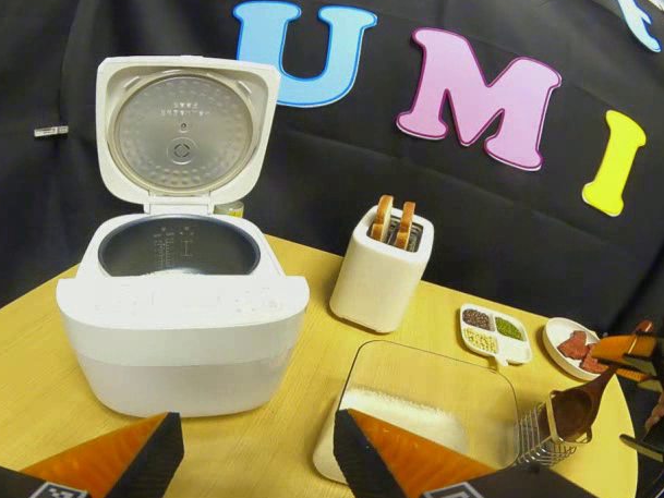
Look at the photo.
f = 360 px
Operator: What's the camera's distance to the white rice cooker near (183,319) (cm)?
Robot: 23.6
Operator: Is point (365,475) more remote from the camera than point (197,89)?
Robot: no
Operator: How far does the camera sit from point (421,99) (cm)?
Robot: 68.7
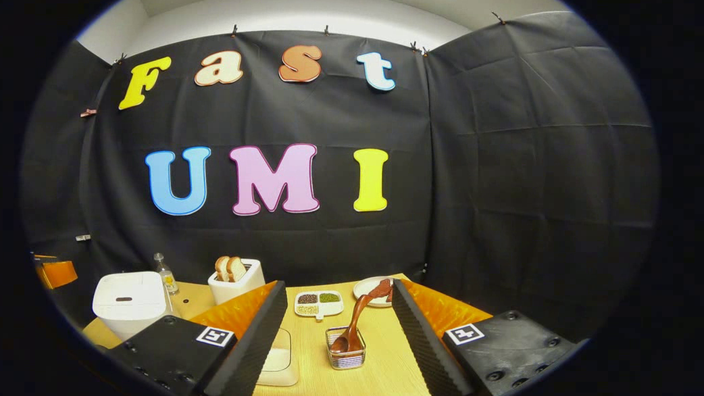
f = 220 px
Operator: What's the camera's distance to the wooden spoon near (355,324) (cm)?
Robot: 41.9
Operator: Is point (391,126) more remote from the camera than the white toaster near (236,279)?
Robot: yes
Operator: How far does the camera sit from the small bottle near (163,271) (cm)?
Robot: 51.5
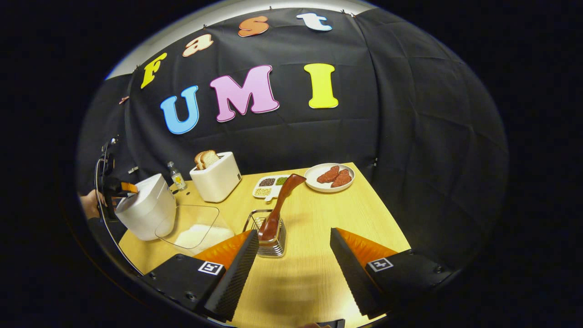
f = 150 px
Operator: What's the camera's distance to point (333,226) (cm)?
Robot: 34.7
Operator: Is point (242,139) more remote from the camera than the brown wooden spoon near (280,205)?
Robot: yes
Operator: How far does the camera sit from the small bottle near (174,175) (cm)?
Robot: 63.0
